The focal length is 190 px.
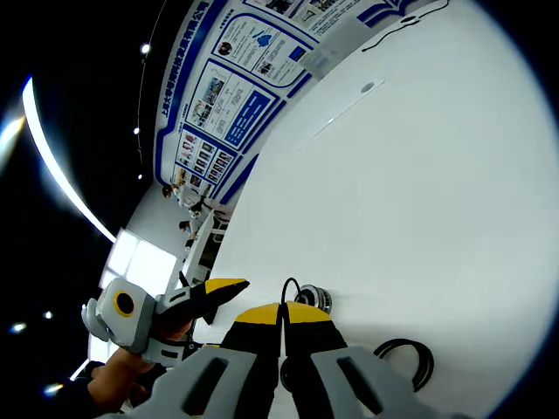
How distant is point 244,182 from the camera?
3381mm

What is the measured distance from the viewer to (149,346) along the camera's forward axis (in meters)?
0.118

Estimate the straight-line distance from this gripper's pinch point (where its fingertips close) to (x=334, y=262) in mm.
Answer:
80

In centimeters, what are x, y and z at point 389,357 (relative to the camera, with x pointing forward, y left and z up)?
(8.6, -7.6, -10.1)

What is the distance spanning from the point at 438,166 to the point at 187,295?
11.30 inches

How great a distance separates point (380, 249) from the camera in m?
0.146

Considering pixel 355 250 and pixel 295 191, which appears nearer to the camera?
pixel 355 250

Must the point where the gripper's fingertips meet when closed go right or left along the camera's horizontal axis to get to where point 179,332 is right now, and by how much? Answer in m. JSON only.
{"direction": "left", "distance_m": 0.134}

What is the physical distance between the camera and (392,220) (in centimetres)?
14.7

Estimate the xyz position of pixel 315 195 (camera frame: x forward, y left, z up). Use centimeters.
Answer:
(28.5, -5.1, 3.2)

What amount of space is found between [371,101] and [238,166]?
9.871ft

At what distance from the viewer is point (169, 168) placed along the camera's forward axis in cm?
338.9

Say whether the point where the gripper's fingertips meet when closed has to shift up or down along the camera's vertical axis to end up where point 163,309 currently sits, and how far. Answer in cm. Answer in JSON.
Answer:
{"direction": "down", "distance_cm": 4.4}

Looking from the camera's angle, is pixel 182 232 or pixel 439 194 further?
pixel 182 232

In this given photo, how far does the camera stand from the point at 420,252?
110 mm

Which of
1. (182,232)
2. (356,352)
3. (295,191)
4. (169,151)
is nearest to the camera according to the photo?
(356,352)

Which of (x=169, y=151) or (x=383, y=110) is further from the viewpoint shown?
(x=169, y=151)

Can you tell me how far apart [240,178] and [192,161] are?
3.331 feet

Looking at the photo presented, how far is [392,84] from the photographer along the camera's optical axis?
0.225 m

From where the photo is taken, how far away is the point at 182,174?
3.462 metres

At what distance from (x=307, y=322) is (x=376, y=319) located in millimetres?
77

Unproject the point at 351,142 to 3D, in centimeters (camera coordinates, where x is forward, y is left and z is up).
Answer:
(26.5, -11.0, 11.8)

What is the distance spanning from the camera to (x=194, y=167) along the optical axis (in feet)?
10.584

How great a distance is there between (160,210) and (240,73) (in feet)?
11.888

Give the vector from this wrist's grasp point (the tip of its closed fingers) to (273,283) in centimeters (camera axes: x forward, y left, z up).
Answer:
(14.0, 1.8, -3.9)

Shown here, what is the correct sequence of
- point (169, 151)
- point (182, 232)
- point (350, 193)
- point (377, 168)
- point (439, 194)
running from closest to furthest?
point (439, 194) < point (377, 168) < point (350, 193) < point (169, 151) < point (182, 232)

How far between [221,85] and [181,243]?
345.9cm
